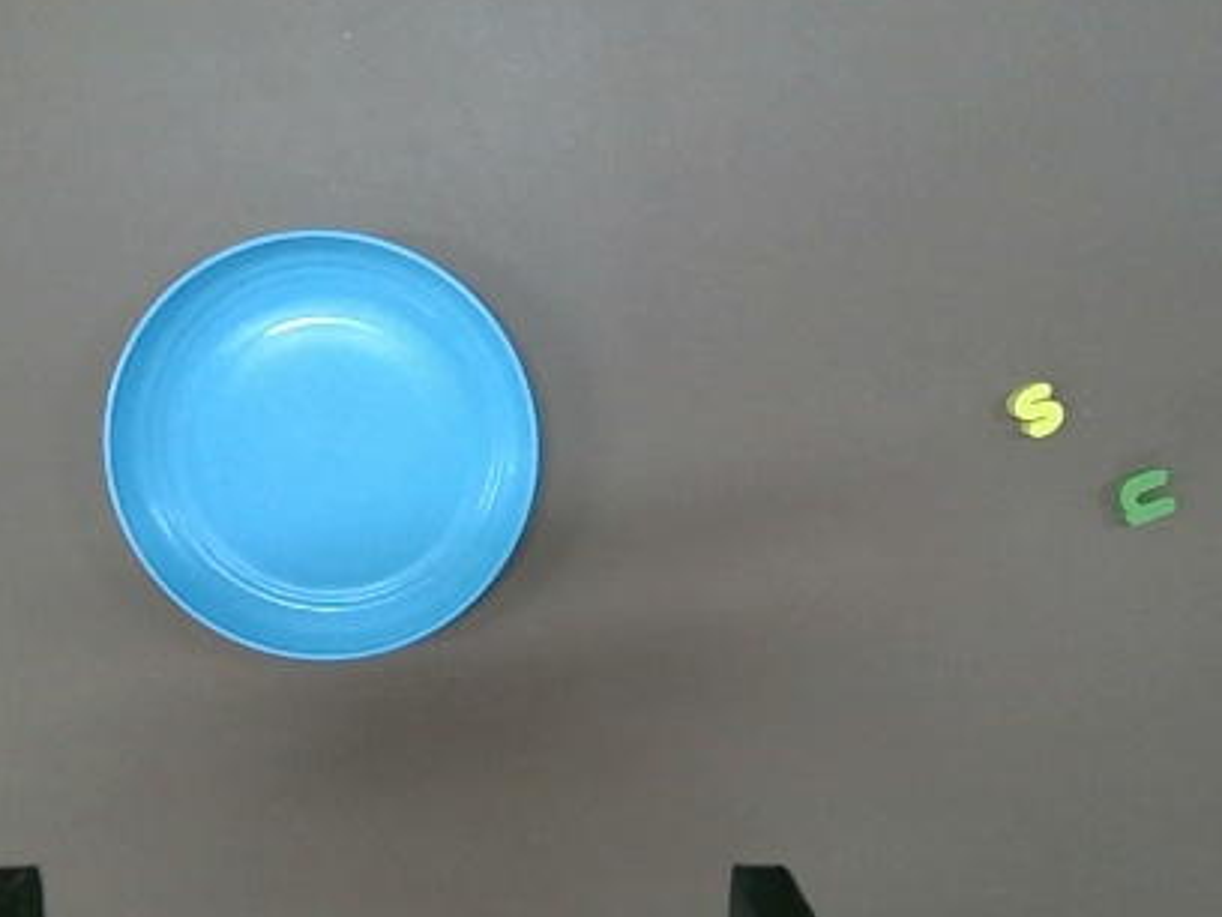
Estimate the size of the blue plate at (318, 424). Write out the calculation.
Physical span ≈ 19.7 cm
Opposite edges: (106, 445), (537, 445)
Span in the image = 537 − 106 = 431 px
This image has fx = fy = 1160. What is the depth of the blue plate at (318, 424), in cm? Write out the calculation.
Distance = focal length × physical span ÷ span in the image = 1160 × 19.7 ÷ 431 = 53.0 cm
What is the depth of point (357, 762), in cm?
57.5
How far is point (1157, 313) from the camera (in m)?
0.537
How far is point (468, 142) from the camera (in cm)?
53.0
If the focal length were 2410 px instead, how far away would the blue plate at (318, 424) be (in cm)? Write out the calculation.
Distance = focal length × physical span ÷ span in the image = 2410 × 19.7 ÷ 431 = 110.2 cm
